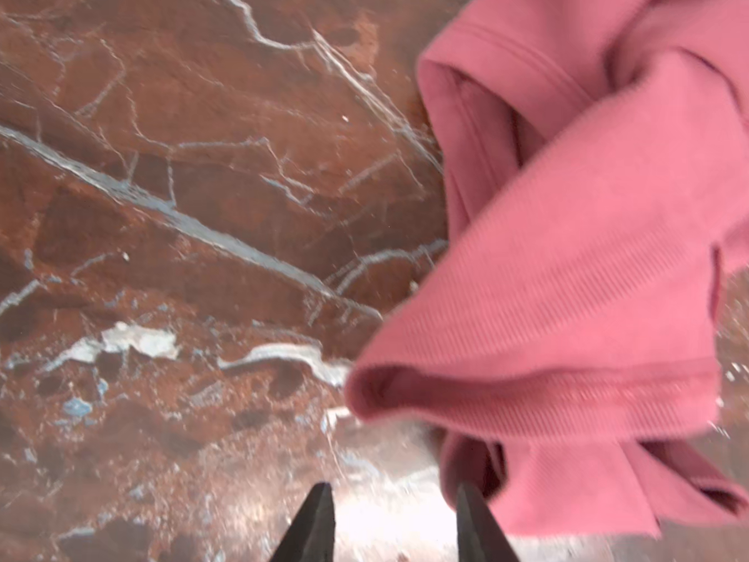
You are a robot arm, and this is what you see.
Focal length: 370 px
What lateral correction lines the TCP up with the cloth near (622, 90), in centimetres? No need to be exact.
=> right: 7
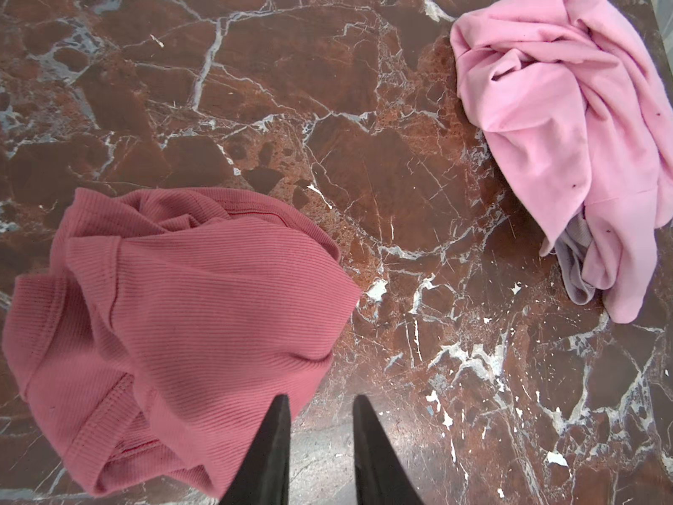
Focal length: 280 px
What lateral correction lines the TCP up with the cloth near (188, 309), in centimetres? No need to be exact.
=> left: 6
